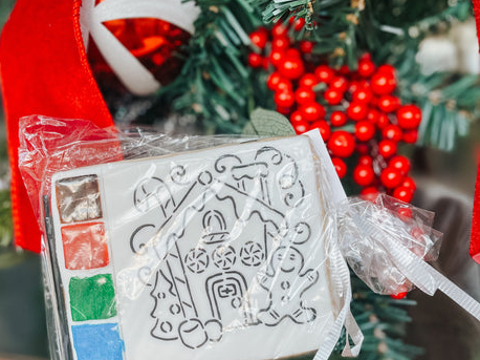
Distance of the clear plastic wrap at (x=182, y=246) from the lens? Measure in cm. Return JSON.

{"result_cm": 29}

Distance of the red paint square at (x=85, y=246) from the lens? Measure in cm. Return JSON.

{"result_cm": 29}

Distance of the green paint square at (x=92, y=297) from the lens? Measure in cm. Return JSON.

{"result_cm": 29}

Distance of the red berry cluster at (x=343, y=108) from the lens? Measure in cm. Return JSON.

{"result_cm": 32}

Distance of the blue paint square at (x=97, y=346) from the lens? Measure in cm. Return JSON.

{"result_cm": 29}

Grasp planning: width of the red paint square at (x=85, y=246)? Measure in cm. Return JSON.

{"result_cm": 2}

